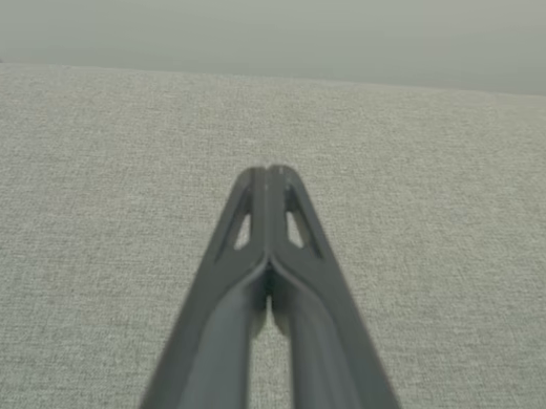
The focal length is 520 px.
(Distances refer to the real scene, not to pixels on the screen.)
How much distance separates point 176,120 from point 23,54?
16.93 inches

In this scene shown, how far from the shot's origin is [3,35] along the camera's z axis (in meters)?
0.64

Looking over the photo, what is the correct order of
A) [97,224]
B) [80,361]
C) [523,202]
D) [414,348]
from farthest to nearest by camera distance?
1. [523,202]
2. [97,224]
3. [414,348]
4. [80,361]

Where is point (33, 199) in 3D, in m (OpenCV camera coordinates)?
(-0.136, -0.003, 0.283)

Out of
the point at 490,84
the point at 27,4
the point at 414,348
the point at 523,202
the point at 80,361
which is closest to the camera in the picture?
the point at 80,361

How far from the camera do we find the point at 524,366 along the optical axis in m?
0.24

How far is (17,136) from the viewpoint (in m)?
0.33

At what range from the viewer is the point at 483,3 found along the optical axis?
62.8 cm

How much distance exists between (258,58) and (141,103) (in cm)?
33.0

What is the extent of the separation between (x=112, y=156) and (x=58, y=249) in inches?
3.20

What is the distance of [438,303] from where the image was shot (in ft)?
0.85

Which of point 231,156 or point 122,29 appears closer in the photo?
point 231,156

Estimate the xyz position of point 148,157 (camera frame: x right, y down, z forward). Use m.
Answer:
(-0.079, -0.030, 0.320)

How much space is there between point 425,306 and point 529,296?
0.06 m

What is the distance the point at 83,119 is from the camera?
351 mm

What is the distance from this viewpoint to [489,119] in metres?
0.41

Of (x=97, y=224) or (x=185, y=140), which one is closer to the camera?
(x=97, y=224)

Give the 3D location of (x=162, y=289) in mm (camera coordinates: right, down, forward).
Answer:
(-53, 40, 246)

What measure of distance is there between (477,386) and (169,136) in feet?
0.75

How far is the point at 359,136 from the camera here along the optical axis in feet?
1.20

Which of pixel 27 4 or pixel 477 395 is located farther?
pixel 27 4

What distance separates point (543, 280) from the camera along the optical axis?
27.7 cm

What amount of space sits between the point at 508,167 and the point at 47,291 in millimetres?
298
